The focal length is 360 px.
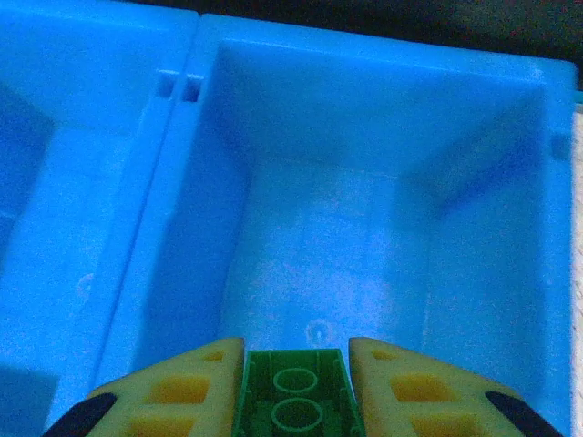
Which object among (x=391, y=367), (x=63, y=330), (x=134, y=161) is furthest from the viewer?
(x=63, y=330)

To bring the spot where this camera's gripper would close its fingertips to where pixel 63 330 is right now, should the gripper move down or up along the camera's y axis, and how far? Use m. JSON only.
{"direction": "down", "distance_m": 0.035}

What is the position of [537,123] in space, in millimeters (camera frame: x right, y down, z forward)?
(94, -38, 135)

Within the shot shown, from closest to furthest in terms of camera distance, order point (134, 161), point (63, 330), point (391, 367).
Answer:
point (391, 367), point (134, 161), point (63, 330)

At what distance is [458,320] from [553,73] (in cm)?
11.6

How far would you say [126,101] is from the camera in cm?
20.7

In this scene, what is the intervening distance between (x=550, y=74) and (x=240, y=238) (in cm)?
18.2

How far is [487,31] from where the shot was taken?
245 millimetres

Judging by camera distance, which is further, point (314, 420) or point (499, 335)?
point (499, 335)

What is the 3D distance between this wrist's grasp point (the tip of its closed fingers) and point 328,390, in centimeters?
1.2

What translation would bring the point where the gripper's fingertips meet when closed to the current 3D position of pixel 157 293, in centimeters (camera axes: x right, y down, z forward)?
(-5.2, -0.8, 3.8)

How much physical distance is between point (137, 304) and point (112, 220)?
32 millimetres

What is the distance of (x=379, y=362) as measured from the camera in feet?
0.241

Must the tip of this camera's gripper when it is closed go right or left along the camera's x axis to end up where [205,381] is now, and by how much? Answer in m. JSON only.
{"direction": "left", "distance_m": 0.018}

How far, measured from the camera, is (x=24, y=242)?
240 millimetres

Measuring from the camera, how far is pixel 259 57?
0.150 metres

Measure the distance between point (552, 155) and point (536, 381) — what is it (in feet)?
0.261

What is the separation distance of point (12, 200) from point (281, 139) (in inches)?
7.33

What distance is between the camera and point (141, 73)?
175mm

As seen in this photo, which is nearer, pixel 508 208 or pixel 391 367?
pixel 391 367

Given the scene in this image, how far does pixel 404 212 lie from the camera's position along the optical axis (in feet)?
0.775

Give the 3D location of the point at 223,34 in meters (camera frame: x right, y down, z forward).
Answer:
(-0.028, -0.077, 0.145)

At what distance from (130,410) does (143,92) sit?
178 mm

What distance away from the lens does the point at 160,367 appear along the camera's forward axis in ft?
0.238

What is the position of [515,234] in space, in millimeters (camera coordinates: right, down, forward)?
(87, 5, 138)

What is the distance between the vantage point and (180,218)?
0.139m

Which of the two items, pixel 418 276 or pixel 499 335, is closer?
pixel 499 335
